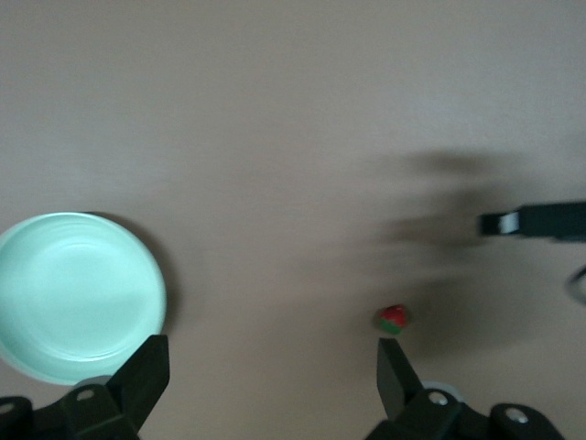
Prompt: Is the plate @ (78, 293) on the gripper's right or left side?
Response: left

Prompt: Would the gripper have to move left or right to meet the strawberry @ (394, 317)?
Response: right

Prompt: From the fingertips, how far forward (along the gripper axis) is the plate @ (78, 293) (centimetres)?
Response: 24.6

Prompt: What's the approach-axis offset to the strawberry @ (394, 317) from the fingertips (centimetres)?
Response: 26.3

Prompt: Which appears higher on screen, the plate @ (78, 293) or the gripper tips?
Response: the plate @ (78, 293)

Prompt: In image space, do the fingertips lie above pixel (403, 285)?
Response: no

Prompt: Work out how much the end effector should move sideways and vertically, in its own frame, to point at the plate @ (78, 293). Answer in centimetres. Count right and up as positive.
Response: [-24.6, -4.2]

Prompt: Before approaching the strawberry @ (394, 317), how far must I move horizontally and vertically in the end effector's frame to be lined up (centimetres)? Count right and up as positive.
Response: [13.0, -7.5]

